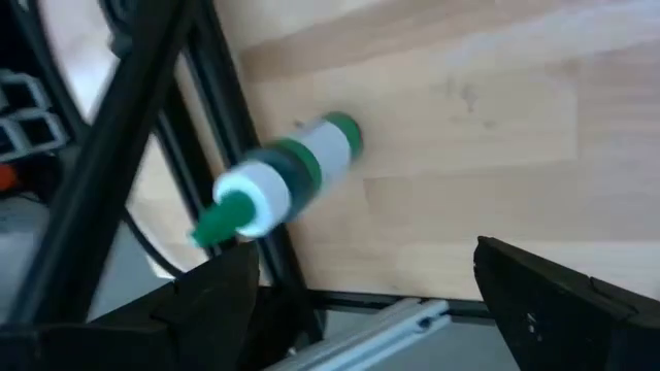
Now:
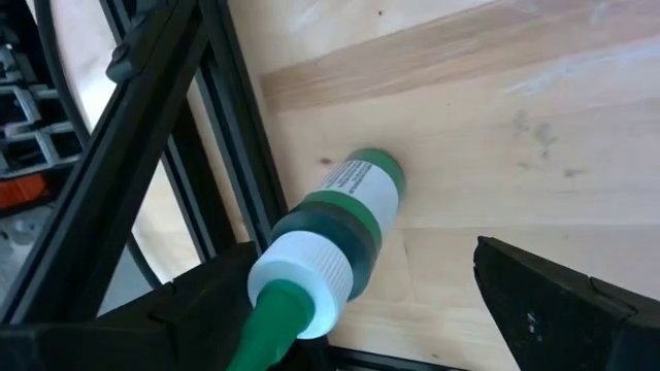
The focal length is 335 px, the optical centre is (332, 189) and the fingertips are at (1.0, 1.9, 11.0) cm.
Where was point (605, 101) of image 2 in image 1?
[513, 64]
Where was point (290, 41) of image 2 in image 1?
[265, 20]
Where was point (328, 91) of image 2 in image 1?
[298, 62]
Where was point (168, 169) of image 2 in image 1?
[160, 140]
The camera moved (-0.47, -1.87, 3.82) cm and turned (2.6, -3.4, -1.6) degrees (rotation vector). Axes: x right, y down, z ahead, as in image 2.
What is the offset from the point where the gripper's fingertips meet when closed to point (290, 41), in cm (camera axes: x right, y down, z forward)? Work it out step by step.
Match in image 1: (265, 20)
Lens distortion: small
Without the rotation = (265, 20) rotated by (-2.6, 3.4, 1.6) degrees = (291, 39)
Parallax in y = 39 - 41 = -2 px, too small to triangulate
Depth by eye ≈ 17.9 cm
Right of the camera = (x - centre x) × depth / focal length = (290 - 332) × 17.9 / 335 = -2.2 cm
Down from the camera = (y - centre y) × depth / focal length = (41 - 189) × 17.9 / 335 = -7.9 cm
Offset = (right, down, depth) - fingertips = (-2.2, -7.9, 17.9) - (1.0, 1.9, 11.0) = (-3.2, -9.8, 6.9) cm
Between the fingers? no
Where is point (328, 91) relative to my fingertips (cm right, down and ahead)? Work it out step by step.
Match in image 1: (298, 62)
Lens distortion: small
Without the rotation = (298, 62) rotated by (-2.6, 3.4, 1.6) degrees = (322, 79)
Parallax in y = 79 - 91 = -12 px
Pixels from centre = 79 - 189 = -110 px
Depth = (focal length × move down - pixels from centre × move ahead) / parallax = (335 × (-1.87) - (-110) × 3.82) / (-12) = (-626.45 - (-420.2)) / (-12) = -206.25 / (-12) = 17.2 cm
Right of the camera = (x - centre x) × depth / focal length = (328 - 332) × 17.2 / 335 = -0.2 cm
Down from the camera = (y - centre y) × depth / focal length = (91 - 189) × 17.2 / 335 = -5.0 cm
Offset = (right, down, depth) - fingertips = (-0.2, -5.0, 17.2) - (1.0, 1.9, 11.0) = (-1.2, -6.9, 6.2) cm
Between the fingers? no
